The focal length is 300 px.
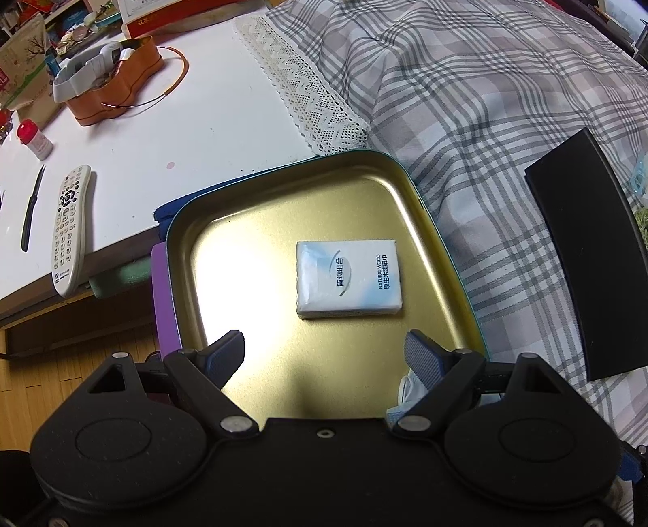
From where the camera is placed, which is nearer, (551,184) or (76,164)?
(551,184)

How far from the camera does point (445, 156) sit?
0.205 metres

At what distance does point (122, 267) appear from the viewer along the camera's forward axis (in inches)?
11.87

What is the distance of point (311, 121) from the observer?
0.302 m

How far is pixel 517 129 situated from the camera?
0.653ft

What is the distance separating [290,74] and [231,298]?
0.949 ft

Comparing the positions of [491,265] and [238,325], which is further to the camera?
[238,325]

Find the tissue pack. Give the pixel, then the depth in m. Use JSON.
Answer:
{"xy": [349, 279], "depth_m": 0.205}

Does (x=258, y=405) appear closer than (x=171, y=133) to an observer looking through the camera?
Yes

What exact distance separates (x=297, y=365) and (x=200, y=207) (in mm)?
150

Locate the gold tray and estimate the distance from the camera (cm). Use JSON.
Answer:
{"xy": [442, 251], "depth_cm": 21.7}

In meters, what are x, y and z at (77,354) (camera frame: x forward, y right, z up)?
(0.481, -0.558, -0.203)

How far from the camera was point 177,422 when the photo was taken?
0.186 feet

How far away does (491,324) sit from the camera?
0.610ft

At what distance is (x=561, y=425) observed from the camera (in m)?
0.048

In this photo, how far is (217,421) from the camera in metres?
0.060

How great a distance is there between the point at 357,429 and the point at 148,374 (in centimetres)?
6.8

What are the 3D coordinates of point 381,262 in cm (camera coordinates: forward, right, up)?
(20.9, 3.8, 0.1)

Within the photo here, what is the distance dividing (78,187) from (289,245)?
280 mm
